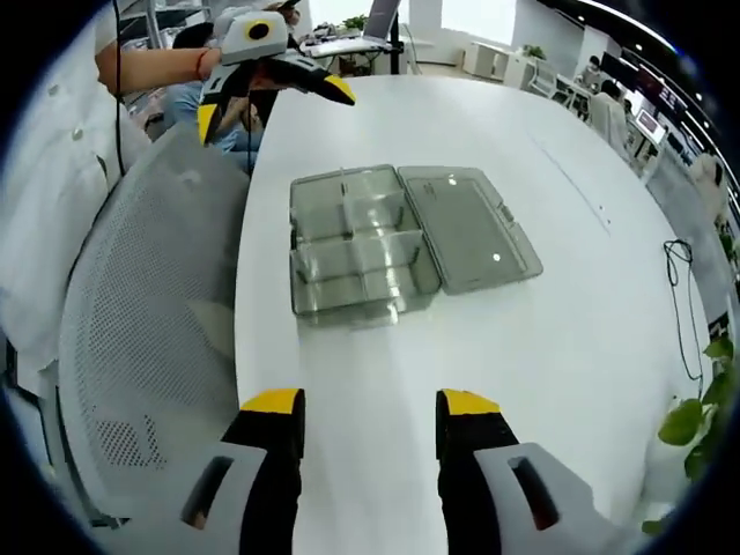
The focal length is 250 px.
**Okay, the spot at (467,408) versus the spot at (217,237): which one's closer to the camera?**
spot at (467,408)

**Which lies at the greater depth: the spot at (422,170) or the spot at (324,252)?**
spot at (422,170)

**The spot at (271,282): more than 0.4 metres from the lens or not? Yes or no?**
no

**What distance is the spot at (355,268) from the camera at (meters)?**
0.233

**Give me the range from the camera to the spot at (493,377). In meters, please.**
0.186

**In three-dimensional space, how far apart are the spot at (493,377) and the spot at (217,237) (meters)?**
0.344

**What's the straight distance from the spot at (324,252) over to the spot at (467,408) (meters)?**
0.157

